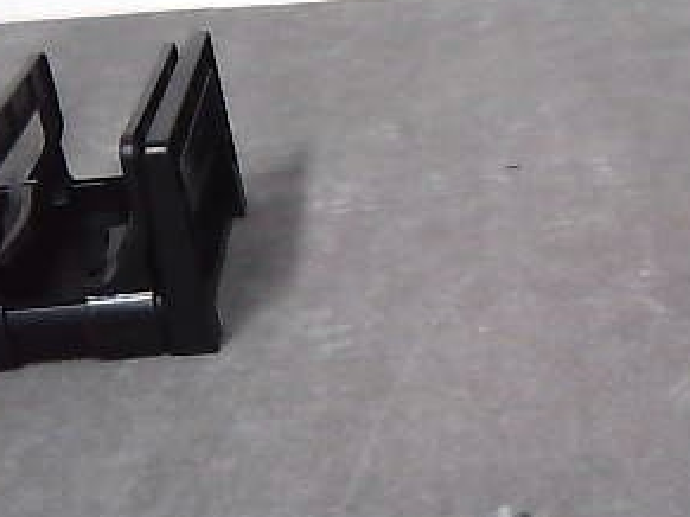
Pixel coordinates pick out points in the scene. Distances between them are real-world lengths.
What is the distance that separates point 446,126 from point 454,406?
0.768 feet

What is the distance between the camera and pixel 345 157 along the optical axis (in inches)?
20.76

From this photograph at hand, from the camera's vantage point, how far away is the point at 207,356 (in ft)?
1.27

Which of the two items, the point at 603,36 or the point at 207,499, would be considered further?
the point at 603,36

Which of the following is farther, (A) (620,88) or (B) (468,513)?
(A) (620,88)

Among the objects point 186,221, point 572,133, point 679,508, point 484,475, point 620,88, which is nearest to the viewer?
point 679,508

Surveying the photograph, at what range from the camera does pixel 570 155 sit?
0.50m

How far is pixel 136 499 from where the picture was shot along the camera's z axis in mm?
324

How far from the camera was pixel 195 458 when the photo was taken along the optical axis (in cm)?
33.8

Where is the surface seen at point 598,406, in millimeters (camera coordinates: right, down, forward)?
(80, 47, 332)

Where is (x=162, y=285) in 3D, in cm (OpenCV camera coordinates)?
(-6.1, 1.0, 38.0)

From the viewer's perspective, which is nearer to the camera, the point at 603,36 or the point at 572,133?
the point at 572,133

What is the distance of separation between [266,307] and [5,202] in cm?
10.7

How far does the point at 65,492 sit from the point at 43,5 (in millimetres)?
513

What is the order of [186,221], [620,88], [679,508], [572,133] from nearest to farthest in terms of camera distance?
[679,508], [186,221], [572,133], [620,88]

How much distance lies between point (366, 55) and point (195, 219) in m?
0.30

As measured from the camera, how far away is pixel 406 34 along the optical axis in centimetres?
67.7

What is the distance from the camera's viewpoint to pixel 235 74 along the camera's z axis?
64.5cm

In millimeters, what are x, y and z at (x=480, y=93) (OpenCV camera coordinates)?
(73, -89, 581)

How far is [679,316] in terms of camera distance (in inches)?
14.60

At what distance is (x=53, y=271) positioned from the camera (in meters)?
0.43

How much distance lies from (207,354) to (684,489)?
176 mm

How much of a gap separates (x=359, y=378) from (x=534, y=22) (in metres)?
0.38
